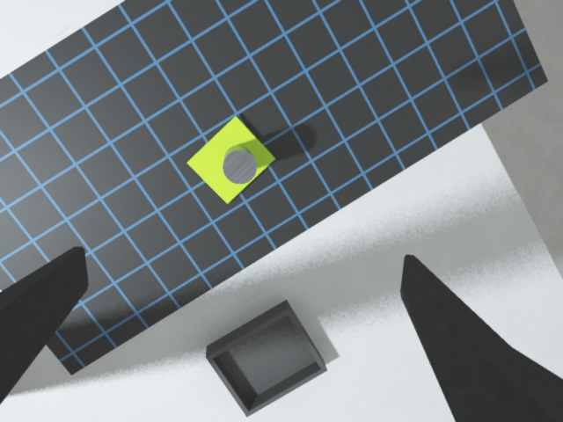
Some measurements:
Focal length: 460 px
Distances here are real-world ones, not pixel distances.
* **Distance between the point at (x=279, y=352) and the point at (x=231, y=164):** 217 millimetres
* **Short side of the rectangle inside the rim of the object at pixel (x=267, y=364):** 68 millimetres
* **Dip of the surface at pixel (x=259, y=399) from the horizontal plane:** 88 degrees
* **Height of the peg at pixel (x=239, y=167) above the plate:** 69 millimetres
